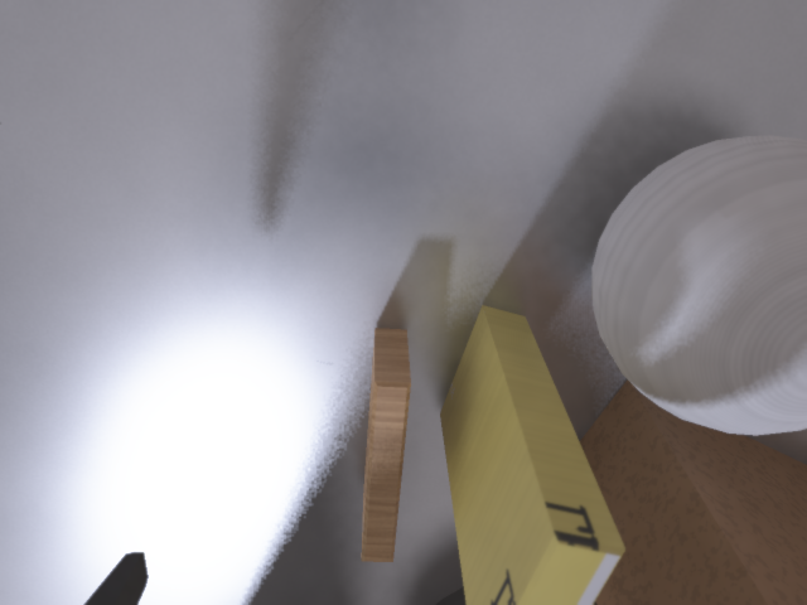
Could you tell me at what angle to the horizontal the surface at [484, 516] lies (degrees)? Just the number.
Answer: 90
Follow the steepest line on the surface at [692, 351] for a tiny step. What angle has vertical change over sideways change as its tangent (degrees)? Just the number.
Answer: 38
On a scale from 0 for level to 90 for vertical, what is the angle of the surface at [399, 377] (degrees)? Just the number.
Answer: 88
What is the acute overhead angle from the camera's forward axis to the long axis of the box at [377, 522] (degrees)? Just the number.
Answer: 8
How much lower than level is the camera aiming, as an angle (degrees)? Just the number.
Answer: 64
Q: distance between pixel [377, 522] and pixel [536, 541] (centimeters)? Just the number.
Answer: 7
